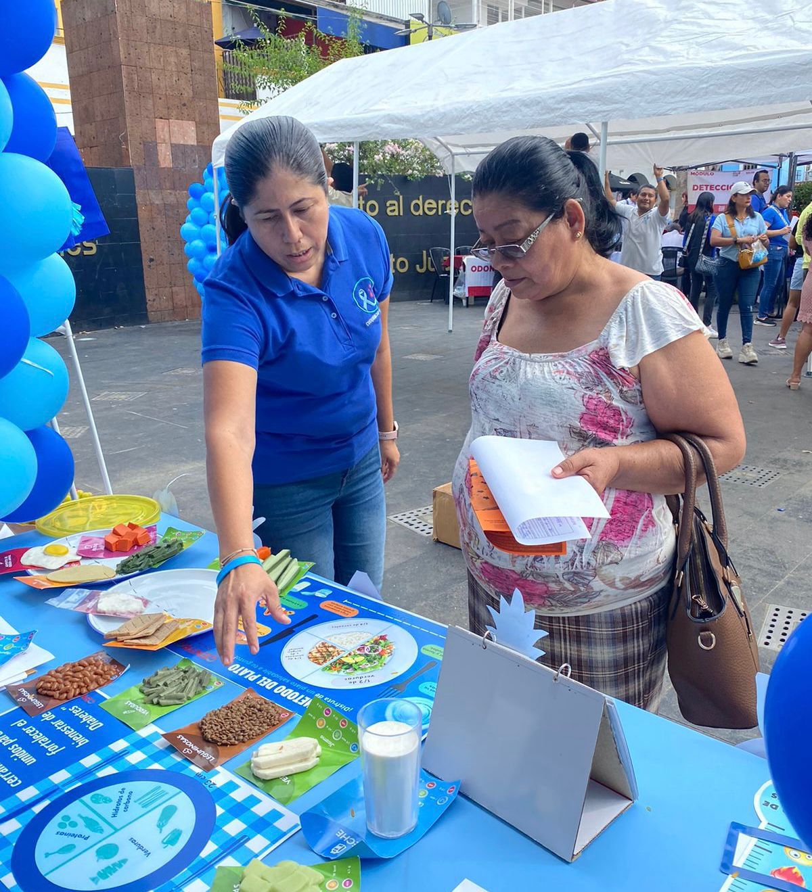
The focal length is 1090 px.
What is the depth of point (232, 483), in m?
1.57
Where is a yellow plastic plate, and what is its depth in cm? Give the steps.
Position in the image: (98, 514)
Opposite edges: (36, 523), (160, 506)
Apparent size = √((160 − 36)² + (523 − 506)²) = 125 px
Physical size ≈ 24.7 cm
Distance from the camera = focal length × physical size / apparent size = 1090 × 24.7 / 125 = 215.4 cm
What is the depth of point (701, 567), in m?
1.61
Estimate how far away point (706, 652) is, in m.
1.57
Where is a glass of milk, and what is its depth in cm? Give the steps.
Position in the image: (390, 765)
Opposite edges: (390, 699), (392, 838)
Apparent size = √((392 − 390)² + (838 − 699)²) = 139 px
Physical size ≈ 16.0 cm
Distance from the camera = focal length × physical size / apparent size = 1090 × 16.0 / 139 = 125.5 cm
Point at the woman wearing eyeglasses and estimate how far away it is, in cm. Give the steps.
Position in the image: (588, 404)
Opposite edges: (548, 141), (624, 698)
Apparent size = √((624 − 548)² + (698 − 141)²) = 562 px
Physical size ≈ 81.9 cm
Distance from the camera = focal length × physical size / apparent size = 1090 × 81.9 / 562 = 158.8 cm
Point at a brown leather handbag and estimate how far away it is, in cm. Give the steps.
Position in the image: (708, 607)
Opposite edges: (690, 433), (722, 725)
Apparent size = √((722 − 690)² + (725 − 433)²) = 294 px
Physical size ≈ 42.7 cm
Distance from the camera = focal length × physical size / apparent size = 1090 × 42.7 / 294 = 158.3 cm
